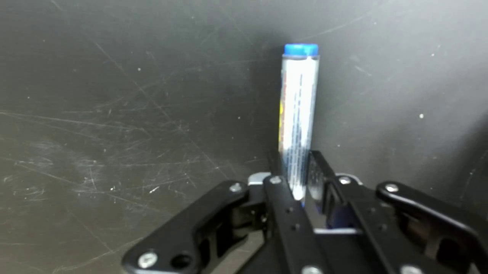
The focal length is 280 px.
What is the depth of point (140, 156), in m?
0.187
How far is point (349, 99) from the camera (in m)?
0.169
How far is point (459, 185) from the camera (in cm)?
18.9
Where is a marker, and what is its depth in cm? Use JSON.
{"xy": [300, 56], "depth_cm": 13.9}
